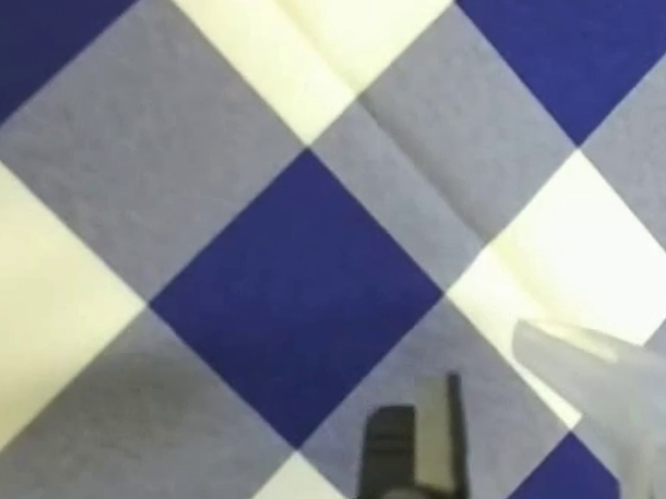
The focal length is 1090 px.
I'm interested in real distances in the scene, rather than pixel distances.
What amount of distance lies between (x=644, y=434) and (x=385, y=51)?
0.330 ft

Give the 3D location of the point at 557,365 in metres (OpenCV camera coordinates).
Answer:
(0.049, 0.025, 0.233)

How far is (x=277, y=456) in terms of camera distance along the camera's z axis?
21.8cm

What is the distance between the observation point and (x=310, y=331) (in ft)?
0.73

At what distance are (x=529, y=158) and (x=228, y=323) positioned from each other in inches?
2.90

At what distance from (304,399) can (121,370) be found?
1.42 inches

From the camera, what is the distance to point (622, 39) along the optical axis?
24.2cm

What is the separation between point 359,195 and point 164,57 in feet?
0.15

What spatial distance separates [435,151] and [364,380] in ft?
0.17

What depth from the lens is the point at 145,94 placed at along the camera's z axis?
21.7cm

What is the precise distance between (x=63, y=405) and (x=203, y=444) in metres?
0.03

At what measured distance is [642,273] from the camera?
0.24m

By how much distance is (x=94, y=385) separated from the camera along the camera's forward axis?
0.21 m

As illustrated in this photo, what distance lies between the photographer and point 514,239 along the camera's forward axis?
23.3 cm

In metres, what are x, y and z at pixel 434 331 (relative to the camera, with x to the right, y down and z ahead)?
(0.021, 0.017, 0.227)

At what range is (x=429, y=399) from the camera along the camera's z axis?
0.16 metres

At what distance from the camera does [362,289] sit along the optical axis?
22.4 cm

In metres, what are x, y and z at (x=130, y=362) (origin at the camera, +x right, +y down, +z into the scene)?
(-0.038, 0.022, 0.213)
